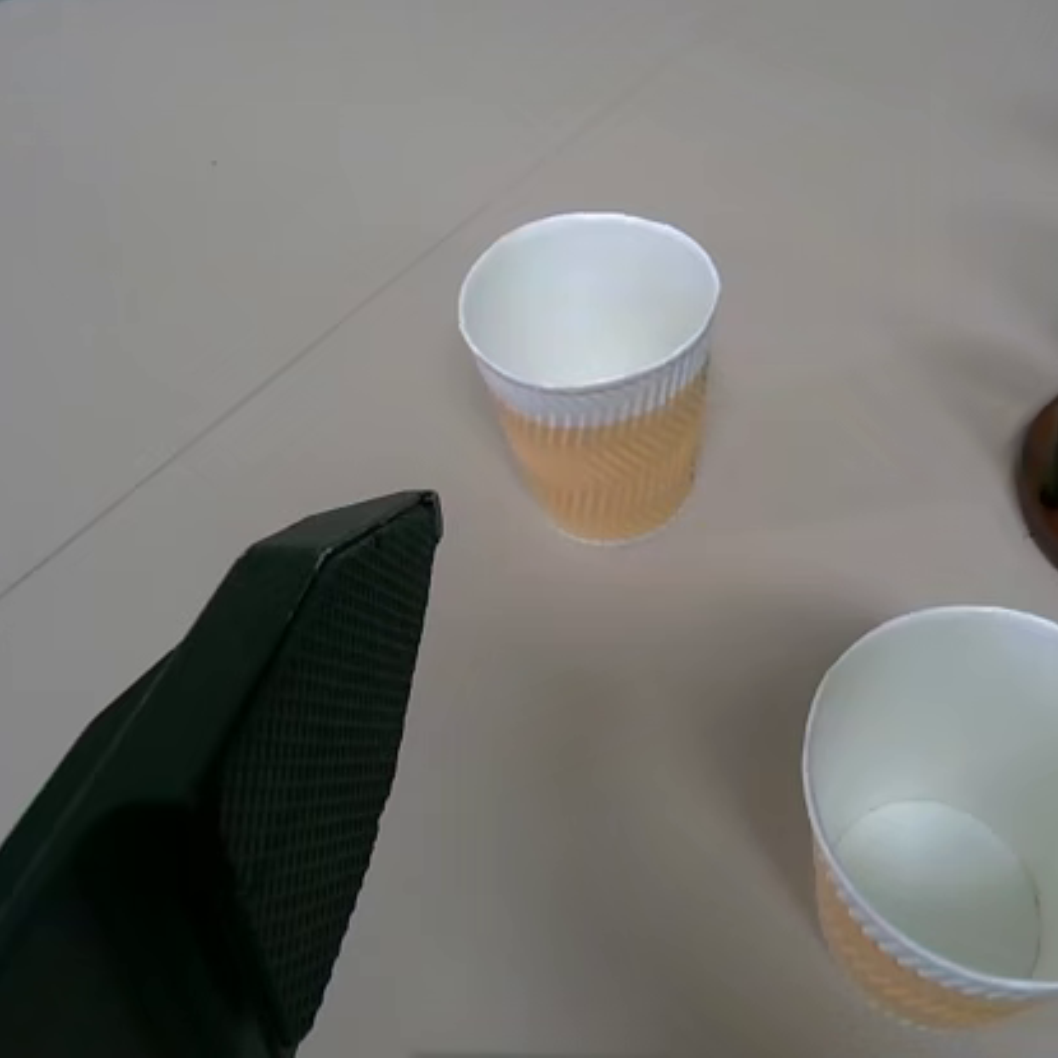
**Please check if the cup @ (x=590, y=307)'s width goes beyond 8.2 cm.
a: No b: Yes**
a

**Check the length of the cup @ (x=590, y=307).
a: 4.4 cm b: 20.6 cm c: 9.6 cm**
c

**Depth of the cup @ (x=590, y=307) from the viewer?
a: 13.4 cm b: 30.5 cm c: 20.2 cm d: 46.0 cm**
b

